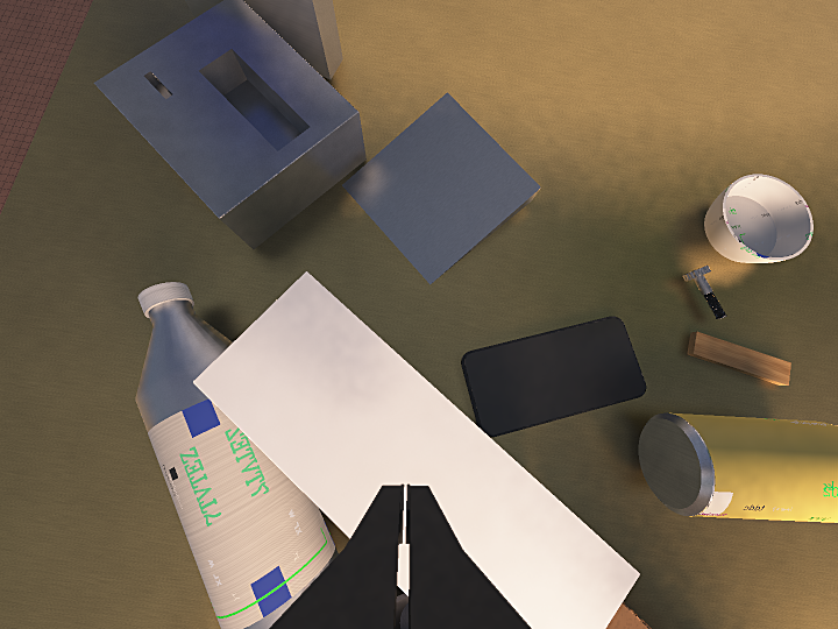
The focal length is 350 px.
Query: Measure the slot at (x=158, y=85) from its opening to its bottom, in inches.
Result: Approx. 0.4 inches.
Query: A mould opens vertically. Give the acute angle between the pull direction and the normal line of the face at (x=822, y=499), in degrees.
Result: Approx. 22°.
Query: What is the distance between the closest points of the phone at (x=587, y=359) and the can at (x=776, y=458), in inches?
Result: Approx. 0.7 inches.
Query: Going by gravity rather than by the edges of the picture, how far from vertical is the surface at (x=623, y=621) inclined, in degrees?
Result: Approx. 0°.
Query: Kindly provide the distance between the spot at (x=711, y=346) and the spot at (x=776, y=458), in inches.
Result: Approx. 3.9 inches.
